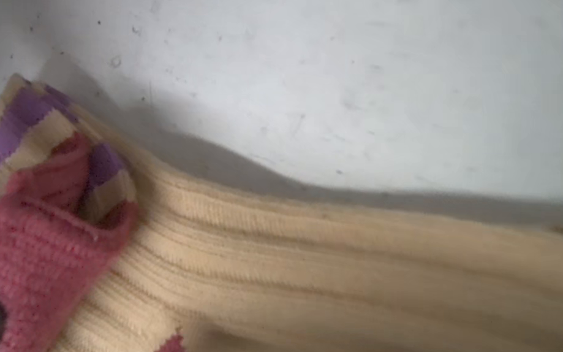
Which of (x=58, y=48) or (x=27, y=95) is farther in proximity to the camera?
(x=58, y=48)

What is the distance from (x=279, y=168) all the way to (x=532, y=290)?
0.182ft

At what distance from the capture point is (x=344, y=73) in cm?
10.4

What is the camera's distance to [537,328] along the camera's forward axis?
0.282 feet

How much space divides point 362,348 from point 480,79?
6.0 cm

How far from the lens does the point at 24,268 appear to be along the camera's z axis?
79 mm

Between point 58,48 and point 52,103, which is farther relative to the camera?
point 58,48

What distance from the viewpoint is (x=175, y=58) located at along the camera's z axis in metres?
0.116

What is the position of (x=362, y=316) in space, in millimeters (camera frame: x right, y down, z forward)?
(16, 28, 91)

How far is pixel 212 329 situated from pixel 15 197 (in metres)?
0.053

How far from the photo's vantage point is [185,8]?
116 mm

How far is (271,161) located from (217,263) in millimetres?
28

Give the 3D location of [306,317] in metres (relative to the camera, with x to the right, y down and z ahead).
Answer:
(0.005, 0.029, 0.093)

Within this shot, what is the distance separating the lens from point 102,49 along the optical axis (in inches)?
4.82

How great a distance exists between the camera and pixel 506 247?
0.086 meters

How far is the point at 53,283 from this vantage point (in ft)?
0.275

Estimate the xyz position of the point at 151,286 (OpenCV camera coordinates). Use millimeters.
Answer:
(-34, 27, 102)

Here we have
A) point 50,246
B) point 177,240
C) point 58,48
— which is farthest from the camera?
point 58,48

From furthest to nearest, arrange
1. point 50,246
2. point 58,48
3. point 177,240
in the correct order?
point 58,48
point 177,240
point 50,246

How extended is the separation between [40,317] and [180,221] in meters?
0.039

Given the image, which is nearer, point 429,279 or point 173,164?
point 429,279

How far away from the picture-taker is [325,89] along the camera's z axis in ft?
0.345

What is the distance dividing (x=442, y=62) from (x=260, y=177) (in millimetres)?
48
